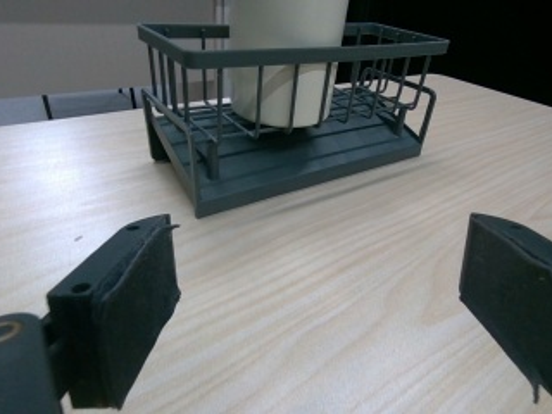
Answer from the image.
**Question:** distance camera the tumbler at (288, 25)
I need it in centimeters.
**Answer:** 23.0 centimeters.

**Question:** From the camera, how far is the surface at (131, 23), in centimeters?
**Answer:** 144.6 centimeters.

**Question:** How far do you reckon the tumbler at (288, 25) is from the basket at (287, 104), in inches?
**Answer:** 1.9 inches.

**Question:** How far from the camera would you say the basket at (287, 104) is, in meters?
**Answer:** 0.255 meters.

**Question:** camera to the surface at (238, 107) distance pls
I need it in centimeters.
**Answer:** 27.1 centimeters.

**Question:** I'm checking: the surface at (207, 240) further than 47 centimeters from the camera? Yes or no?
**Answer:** No.

